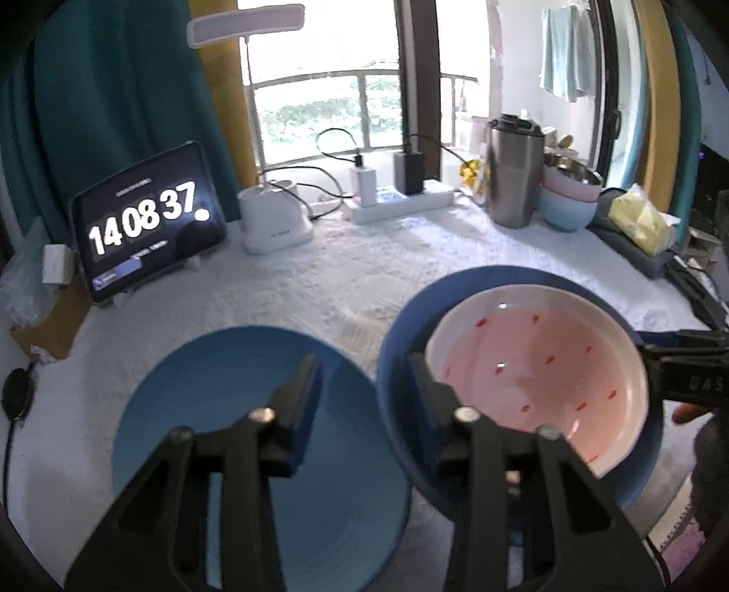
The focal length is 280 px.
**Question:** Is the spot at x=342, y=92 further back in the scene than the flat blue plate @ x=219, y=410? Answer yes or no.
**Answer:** Yes

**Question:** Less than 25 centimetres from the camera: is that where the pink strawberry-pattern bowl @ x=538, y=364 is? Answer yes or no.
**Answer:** Yes

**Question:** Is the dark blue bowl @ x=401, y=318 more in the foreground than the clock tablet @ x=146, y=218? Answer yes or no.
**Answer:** Yes

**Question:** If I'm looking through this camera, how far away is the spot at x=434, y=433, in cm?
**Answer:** ~7.2 centimetres

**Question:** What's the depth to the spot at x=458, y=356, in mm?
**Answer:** ~141 millimetres

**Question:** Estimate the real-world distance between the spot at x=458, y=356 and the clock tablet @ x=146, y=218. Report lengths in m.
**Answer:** ~0.421 metres

